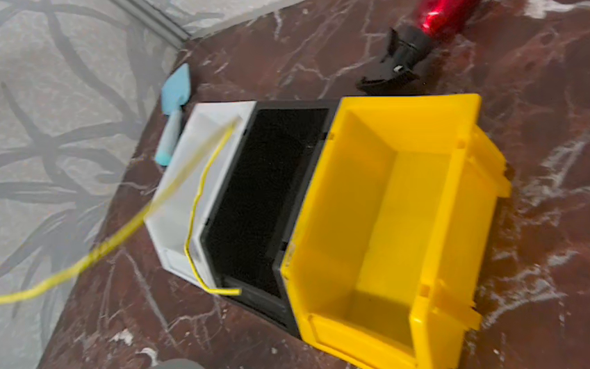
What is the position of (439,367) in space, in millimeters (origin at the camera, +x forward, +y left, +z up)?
(300, -89, -104)

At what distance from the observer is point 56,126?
2.683 ft

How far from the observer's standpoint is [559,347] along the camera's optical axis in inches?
11.37

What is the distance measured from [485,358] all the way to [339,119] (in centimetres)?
18.8

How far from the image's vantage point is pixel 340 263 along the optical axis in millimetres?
385

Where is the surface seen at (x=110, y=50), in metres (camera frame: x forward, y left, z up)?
(0.866, 0.346, 0.237)

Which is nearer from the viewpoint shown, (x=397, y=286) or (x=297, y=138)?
(x=397, y=286)

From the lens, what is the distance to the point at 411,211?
389 mm

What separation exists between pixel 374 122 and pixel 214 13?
562 mm

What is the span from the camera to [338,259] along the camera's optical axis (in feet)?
1.261

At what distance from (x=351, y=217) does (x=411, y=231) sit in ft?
0.163

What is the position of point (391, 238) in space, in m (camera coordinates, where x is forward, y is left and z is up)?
(0.393, -0.080, -0.040)

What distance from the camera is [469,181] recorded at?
0.992ft

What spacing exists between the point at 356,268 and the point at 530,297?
13.5cm

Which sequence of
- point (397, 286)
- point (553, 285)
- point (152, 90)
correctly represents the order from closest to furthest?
point (553, 285) → point (397, 286) → point (152, 90)

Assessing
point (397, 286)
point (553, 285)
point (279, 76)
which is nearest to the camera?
point (553, 285)

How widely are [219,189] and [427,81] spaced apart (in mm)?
221

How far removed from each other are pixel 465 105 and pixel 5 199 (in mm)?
752

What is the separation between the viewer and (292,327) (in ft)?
1.274

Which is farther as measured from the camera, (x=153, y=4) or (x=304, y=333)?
(x=153, y=4)

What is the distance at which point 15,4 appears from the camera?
76.0cm

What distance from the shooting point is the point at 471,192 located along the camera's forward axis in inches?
12.08

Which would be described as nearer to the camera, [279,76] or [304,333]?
[304,333]
